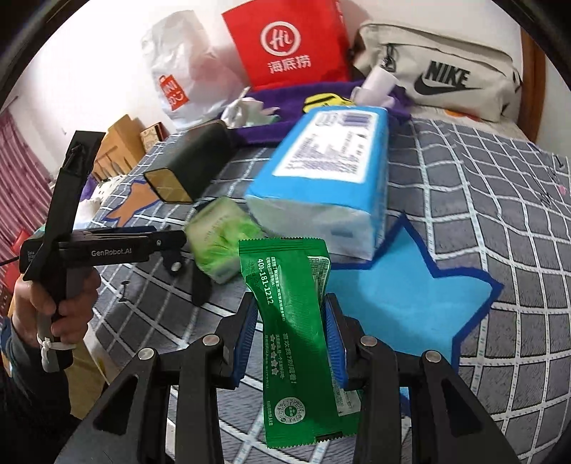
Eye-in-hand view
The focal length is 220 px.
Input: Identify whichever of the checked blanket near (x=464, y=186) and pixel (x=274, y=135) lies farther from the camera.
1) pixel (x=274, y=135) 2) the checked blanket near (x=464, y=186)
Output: 1)
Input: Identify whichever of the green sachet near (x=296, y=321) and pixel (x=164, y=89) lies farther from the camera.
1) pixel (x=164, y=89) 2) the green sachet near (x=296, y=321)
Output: 1)
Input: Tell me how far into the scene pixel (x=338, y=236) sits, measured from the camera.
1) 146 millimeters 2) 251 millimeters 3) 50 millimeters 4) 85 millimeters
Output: 1)
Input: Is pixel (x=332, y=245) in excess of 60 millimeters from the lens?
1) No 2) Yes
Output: 2)
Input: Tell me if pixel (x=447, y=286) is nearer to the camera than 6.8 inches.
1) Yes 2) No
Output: 1)
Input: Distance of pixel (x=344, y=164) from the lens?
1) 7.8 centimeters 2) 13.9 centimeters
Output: 2)
